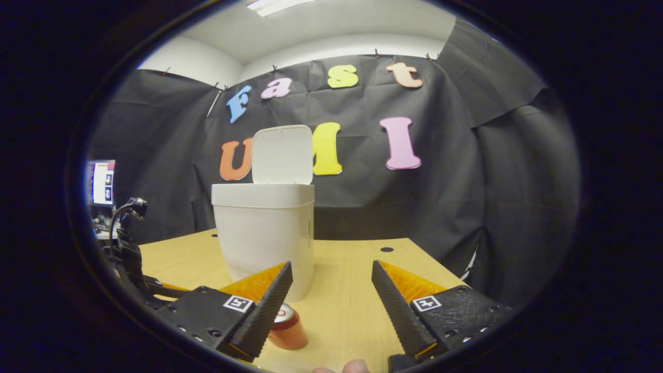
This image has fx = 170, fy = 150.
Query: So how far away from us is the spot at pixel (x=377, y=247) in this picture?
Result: 0.645m
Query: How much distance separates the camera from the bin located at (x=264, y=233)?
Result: 0.267m
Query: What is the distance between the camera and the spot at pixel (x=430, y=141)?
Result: 0.657m
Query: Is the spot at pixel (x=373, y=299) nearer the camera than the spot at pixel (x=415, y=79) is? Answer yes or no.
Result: yes
